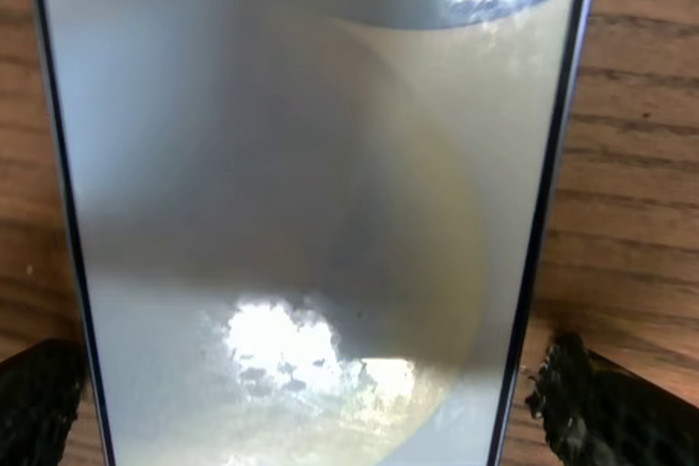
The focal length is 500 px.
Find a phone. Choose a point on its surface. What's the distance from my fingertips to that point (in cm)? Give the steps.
Where the fingertips would meet: at (314, 369), depth ≈ 9.5 cm
Phone: at (309, 69), depth ≈ 7.4 cm
Ahead = object depth - fingertip depth = 7.4 - 9.5 = -2.1 cm
Right of the fingertips ≈ 0.0 cm
Down from the fingertips ≈ -5.2 cm
Distance = √(ahead² + right² + down²) = √((-2.1)² + 0.0² + (-5.2)²) = 5.6 cm
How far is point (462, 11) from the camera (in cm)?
7.1
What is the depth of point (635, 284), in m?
0.089
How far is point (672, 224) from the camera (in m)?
0.085
